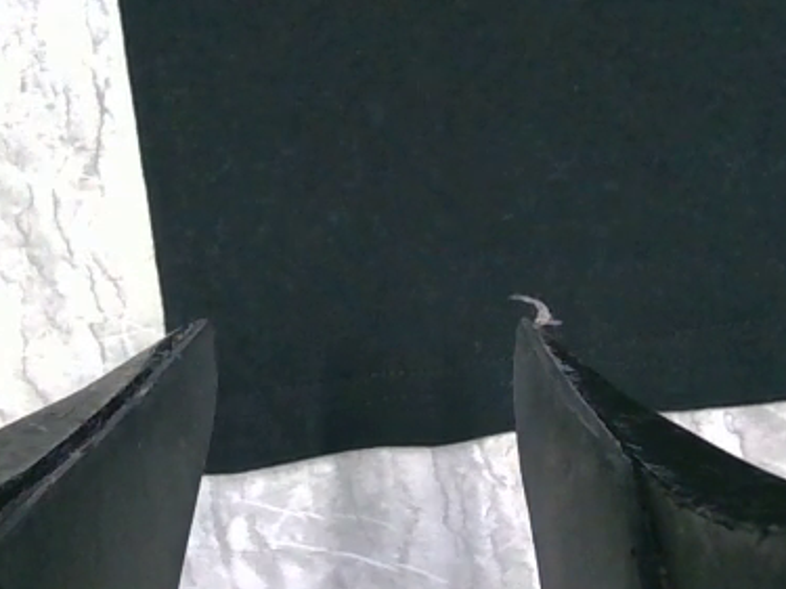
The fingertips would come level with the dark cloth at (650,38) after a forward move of 8.9 cm.
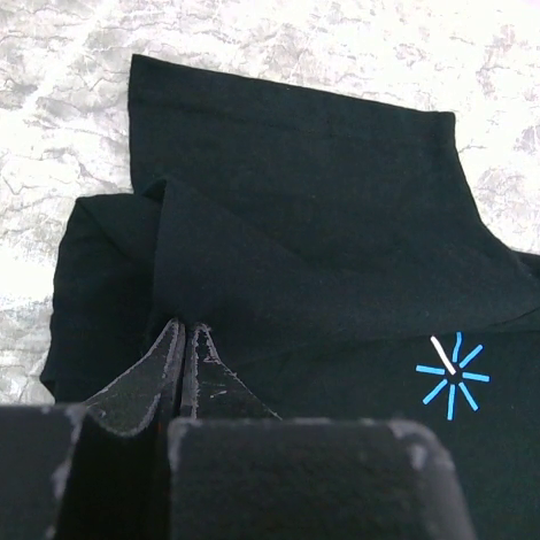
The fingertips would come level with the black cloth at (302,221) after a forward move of 9.6 cm.
